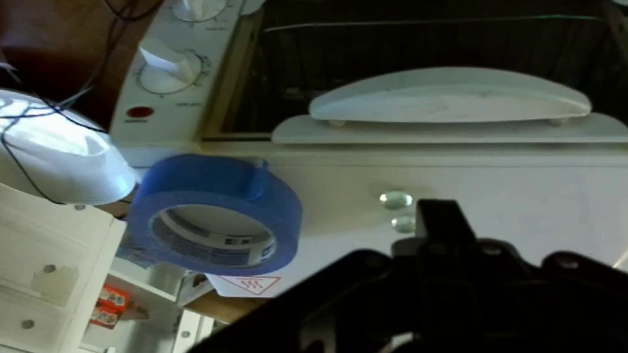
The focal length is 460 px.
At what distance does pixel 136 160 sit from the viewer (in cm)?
28.6

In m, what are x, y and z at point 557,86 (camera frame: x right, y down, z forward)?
(0.125, -0.046, 0.227)

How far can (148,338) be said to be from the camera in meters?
2.083

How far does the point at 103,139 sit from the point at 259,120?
299 millimetres

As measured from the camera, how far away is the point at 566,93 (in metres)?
0.225

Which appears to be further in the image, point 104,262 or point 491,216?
point 104,262

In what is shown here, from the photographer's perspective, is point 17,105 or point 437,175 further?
point 17,105

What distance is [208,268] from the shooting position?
13.17 inches

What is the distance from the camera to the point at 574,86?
1.217 ft

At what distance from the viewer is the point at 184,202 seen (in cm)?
26.7

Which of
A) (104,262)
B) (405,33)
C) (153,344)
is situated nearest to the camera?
(405,33)

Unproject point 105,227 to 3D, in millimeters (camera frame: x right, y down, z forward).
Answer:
(-849, 212, 1962)

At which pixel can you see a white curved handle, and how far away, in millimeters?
(449, 97), 223 millimeters

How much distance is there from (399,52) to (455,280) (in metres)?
0.303

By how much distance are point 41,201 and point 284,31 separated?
1712 millimetres

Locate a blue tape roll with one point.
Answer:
(216, 216)

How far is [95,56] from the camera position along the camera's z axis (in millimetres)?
491

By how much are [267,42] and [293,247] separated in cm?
16.3

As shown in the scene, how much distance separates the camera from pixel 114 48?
467mm
